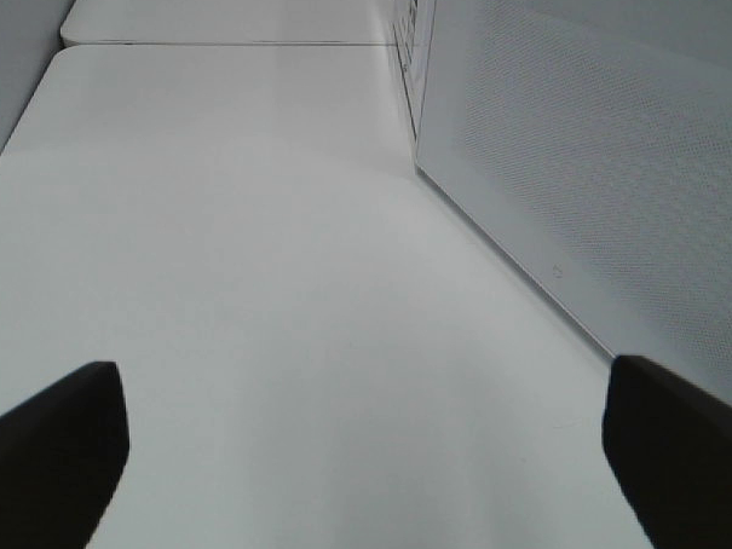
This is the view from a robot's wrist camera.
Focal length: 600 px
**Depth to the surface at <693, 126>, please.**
About 286 mm from the camera.

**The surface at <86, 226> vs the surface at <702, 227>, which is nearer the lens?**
The surface at <702, 227> is nearer the lens.

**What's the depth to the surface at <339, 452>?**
Its depth is about 374 mm.

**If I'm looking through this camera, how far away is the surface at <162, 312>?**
The surface at <162, 312> sits about 441 mm away.

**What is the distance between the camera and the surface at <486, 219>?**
Around 478 mm.

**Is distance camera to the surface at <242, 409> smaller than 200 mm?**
No.

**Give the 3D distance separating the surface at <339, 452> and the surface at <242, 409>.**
approx 70 mm

